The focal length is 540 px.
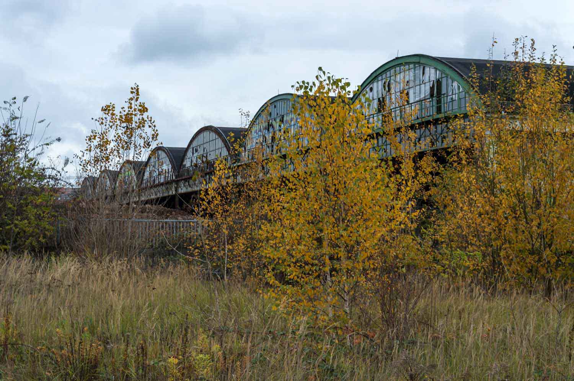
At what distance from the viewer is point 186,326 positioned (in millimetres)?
6039

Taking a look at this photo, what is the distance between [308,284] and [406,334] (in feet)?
5.78

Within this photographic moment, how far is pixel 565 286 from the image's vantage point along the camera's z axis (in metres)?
8.56

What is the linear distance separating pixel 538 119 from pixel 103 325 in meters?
7.49

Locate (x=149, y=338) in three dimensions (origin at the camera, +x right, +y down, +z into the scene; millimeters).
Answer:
(-1338, 1440, 5219)

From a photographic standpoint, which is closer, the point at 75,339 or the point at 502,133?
the point at 75,339

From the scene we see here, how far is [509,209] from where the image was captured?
29.5 feet

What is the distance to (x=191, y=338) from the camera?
18.1 ft

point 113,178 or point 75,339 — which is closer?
point 75,339

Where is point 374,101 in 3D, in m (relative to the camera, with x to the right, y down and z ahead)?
(5.42, -5.50, 33.12)

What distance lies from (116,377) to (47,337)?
1.49 m

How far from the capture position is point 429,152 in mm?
14906

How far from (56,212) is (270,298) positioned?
10085mm

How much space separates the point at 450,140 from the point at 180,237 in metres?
9.45

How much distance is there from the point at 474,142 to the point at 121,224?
7917mm

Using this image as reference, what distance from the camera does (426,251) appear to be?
1128 centimetres

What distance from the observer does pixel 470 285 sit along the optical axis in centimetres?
944

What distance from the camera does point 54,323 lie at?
6.00 meters

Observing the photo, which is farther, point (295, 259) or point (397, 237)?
point (397, 237)

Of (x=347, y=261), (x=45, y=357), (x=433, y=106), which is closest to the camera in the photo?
(x=45, y=357)

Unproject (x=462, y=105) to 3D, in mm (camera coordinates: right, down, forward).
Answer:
(8824, -4272, 26984)

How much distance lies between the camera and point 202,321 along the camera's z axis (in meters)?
6.24

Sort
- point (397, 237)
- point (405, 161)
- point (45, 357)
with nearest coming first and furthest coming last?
point (45, 357), point (397, 237), point (405, 161)
